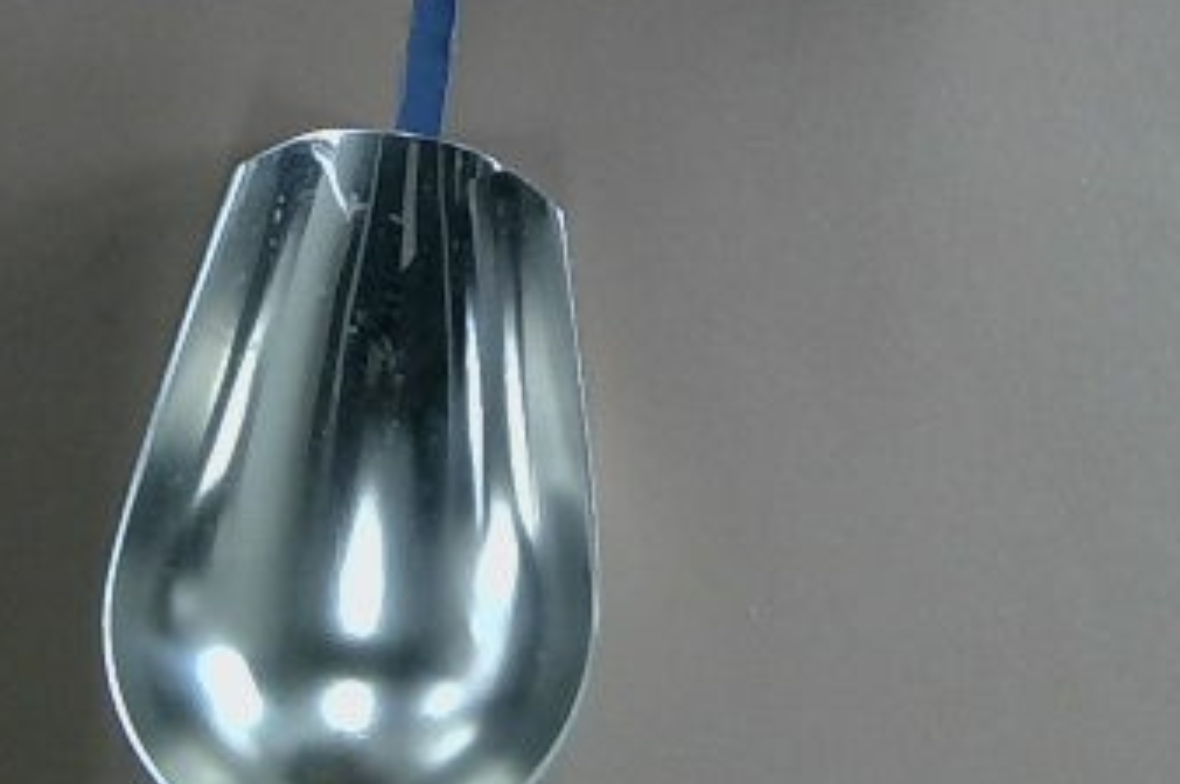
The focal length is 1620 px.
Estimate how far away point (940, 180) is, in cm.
36.5
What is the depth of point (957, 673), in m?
0.37
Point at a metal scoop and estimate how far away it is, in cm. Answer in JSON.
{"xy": [351, 575], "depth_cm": 32.8}
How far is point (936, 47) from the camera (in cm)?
36.5
